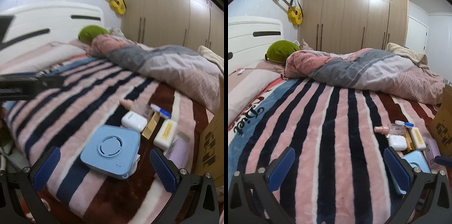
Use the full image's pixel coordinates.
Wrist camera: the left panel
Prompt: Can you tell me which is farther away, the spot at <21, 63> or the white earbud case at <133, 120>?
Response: The spot at <21, 63>

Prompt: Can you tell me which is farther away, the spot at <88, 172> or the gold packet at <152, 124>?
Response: The gold packet at <152, 124>

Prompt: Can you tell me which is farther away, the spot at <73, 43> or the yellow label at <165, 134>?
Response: The spot at <73, 43>

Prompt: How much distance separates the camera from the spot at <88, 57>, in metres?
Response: 0.622 metres

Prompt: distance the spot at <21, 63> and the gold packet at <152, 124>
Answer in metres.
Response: 0.633 metres

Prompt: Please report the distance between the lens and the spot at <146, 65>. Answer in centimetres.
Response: 41.0 centimetres

